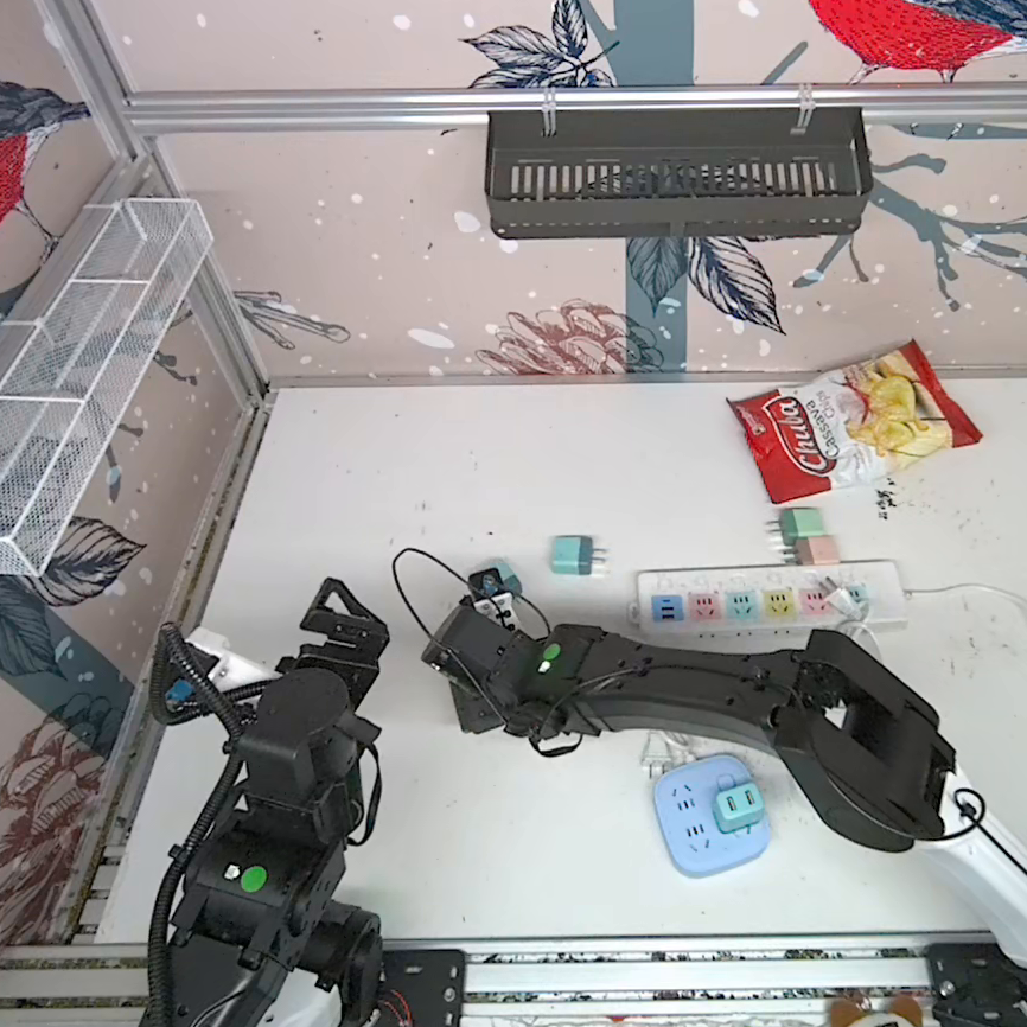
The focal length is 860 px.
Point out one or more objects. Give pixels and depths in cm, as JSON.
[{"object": "red cassava chips bag", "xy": [843, 428], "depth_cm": 111.5}, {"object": "green usb charger", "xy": [795, 523], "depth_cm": 104.7}]
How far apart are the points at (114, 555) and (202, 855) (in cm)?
52.1
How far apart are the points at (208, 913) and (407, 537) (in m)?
0.564
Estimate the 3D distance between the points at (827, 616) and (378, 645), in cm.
49.6
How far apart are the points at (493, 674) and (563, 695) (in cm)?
9.2
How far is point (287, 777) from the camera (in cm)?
54.6
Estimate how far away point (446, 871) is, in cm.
81.3
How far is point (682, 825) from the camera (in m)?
0.820
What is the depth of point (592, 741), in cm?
67.3
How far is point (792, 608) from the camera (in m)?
0.967
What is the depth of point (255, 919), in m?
0.527
